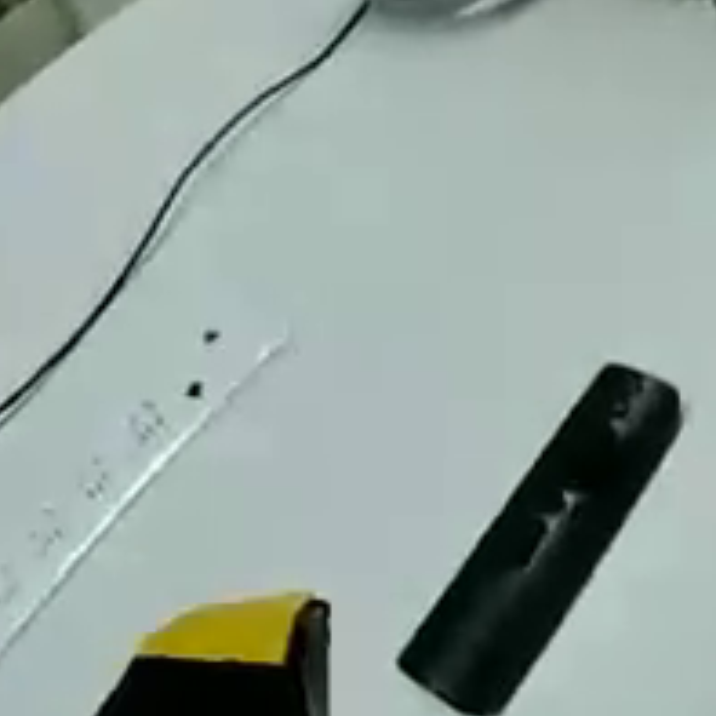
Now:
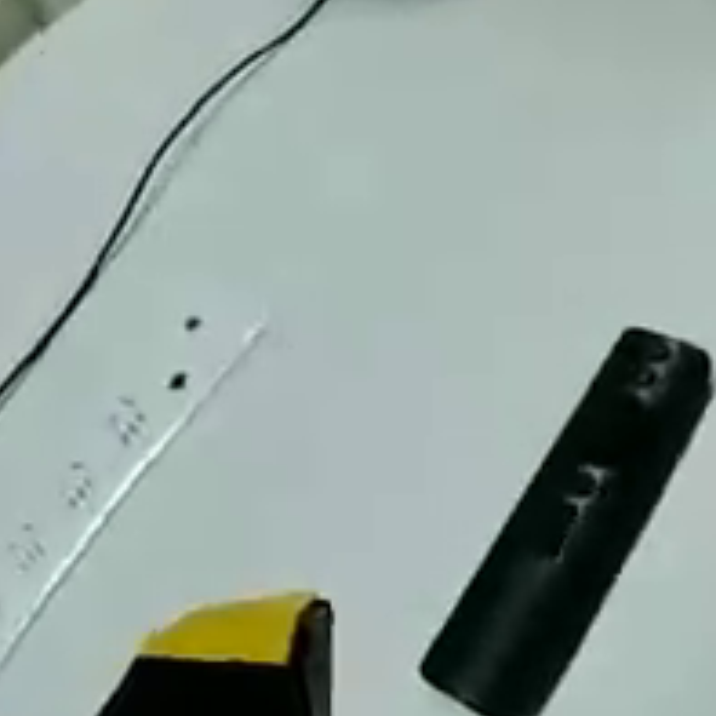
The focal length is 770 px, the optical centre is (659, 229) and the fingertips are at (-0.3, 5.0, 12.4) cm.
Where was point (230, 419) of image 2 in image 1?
[245, 427]
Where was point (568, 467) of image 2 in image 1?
[543, 488]
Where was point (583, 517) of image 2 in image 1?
[554, 534]
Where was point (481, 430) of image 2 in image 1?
[469, 450]
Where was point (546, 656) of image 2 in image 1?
[515, 654]
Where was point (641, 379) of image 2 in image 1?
[616, 410]
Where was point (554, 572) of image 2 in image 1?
[525, 581]
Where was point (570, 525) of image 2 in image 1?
[541, 541]
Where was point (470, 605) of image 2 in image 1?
[447, 606]
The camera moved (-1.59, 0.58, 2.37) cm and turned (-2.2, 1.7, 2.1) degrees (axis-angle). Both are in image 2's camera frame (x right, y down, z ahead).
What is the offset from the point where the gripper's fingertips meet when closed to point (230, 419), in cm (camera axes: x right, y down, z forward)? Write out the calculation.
Match in image 1: (245, 427)
Lens distortion: too large to triangulate
Depth ~ 28.6 cm
Right of the camera ~ -18.4 cm
Down from the camera ~ 8.2 cm
Offset = (right, down, depth) - fingertips = (-18.4, 8.2, 28.6) - (-0.3, 5.0, 12.4) = (-18.1, 3.2, 16.2) cm
Would the fingertips close on that exact spot? no
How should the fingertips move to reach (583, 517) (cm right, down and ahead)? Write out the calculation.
Match in image 1: (554, 534)
Lens distortion: significant, but it mostly cancels in the depth
Corrected for the turn = (554, 534) rotated by (2.2, -1.7, -2.1) degrees = (543, 506)
Shift in x = 543 - 583 = -40 px
Pixels from centre = 543 - 659 = -116 px
Depth = (focal length * move right - pixels from centre * move ahead) / shift = (770 * (-1.59) - (-116) * 2.37) / (-40) = (-1224.3 - (-274.92)) / (-40) = -949.38 / (-40) = 23.7 cm
Right of the camera ~ -2.5 cm
Down from the camera ~ 9.3 cm
Offset = (right, down, depth) - fingertips = (-2.5, 9.3, 23.7) - (-0.3, 5.0, 12.4) = (-2.2, 4.3, 11.3) cm
Would the fingertips close on that exact spot? no
